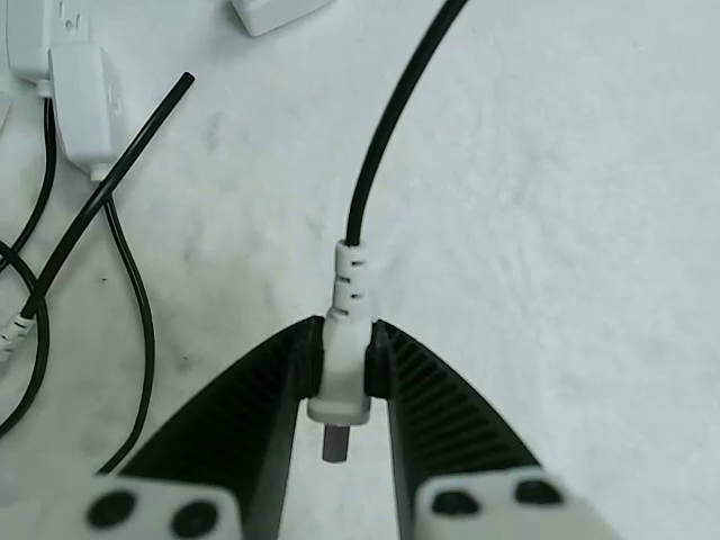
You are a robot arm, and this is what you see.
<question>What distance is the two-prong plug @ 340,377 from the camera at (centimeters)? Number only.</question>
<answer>13.1</answer>
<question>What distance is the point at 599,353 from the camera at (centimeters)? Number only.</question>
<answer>20.4</answer>
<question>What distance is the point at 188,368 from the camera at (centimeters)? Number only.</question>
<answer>21.2</answer>
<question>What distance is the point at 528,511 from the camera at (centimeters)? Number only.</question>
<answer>7.2</answer>
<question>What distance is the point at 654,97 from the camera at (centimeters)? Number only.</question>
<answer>22.4</answer>
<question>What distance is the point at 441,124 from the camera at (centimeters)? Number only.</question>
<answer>22.7</answer>
